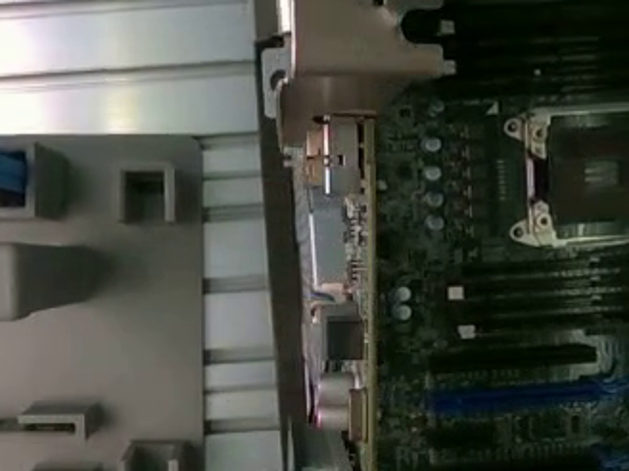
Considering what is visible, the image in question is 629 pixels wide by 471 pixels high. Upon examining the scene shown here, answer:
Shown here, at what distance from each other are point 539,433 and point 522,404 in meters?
0.020

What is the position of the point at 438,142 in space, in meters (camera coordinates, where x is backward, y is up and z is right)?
(-0.402, 0.048, 0.065)

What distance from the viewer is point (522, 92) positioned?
408mm

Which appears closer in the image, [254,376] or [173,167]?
[173,167]

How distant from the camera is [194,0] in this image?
0.420m

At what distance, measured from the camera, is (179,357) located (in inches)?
16.19

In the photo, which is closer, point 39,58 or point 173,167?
point 173,167

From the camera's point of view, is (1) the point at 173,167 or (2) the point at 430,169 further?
(2) the point at 430,169

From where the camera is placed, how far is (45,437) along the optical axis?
1.250ft

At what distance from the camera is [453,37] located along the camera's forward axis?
0.398 m

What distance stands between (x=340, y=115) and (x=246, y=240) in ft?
0.919

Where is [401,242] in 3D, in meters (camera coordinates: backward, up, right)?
(-0.404, -0.004, 0.046)

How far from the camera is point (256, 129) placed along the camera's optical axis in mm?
418

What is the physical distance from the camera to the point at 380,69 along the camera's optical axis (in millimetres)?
131

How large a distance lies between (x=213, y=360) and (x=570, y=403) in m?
0.196

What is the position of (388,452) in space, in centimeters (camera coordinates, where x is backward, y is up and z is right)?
(-40.3, -11.8, 4.0)

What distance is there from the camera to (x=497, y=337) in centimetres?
40.4

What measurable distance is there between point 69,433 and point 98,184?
134mm

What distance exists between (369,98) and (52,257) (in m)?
0.236

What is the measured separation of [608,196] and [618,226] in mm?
17

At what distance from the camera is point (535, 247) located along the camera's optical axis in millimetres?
405
